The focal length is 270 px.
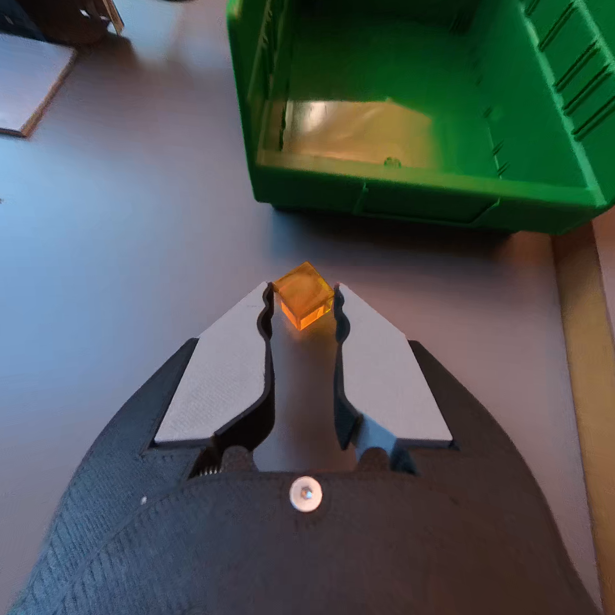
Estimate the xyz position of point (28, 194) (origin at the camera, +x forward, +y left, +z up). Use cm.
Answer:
(18.0, 18.9, 7.6)

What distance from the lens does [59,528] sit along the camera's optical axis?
0.05 meters

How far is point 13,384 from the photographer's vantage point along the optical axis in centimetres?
14.0

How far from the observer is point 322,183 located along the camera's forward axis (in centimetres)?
15.0

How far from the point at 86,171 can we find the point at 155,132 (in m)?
0.06

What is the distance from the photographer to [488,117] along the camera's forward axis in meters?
0.25

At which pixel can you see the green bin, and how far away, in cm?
[434,198], 15.5 cm

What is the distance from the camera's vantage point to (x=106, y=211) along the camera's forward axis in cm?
18.2

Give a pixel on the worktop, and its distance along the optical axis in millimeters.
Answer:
[124,233], 177 millimeters

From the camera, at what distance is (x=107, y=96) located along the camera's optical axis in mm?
219

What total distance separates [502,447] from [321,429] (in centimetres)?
9.9

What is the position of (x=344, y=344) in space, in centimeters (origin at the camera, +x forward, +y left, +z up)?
(9.3, -1.3, -1.3)

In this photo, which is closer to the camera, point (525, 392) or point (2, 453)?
point (2, 453)

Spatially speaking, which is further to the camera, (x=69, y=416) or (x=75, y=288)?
(x=75, y=288)

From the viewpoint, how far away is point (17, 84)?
209 mm

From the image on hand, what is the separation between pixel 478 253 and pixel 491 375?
0.09m

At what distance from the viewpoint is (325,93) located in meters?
0.24

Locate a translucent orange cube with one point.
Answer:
(304, 294)

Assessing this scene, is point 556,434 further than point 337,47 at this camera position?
No

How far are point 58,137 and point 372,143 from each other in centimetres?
24.2
